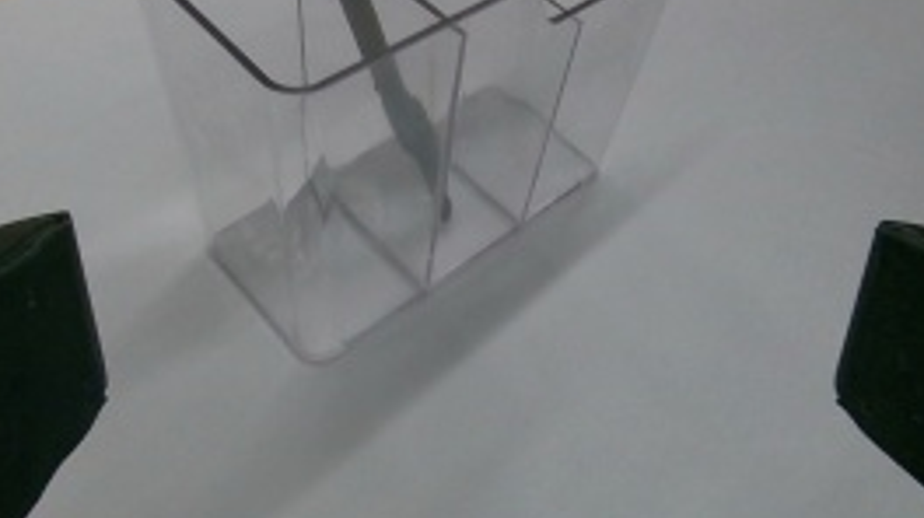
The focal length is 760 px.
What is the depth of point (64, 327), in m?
0.08
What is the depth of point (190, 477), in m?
0.20
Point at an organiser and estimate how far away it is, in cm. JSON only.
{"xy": [397, 96], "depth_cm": 15.0}
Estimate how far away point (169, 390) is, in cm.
21.1
